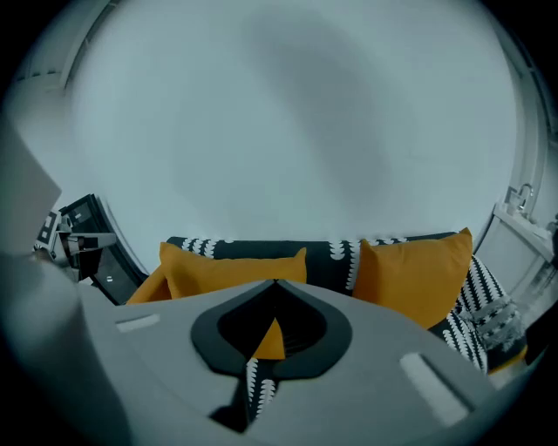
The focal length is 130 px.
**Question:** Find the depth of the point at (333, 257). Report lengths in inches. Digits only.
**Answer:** 14.7

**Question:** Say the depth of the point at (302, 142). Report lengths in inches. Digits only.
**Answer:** 11.9

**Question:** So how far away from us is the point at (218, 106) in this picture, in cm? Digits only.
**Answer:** 27.7

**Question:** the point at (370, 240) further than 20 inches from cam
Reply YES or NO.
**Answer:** NO

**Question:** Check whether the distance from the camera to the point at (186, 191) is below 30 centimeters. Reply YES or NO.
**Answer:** NO

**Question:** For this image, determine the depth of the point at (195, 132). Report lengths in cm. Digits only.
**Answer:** 31.7

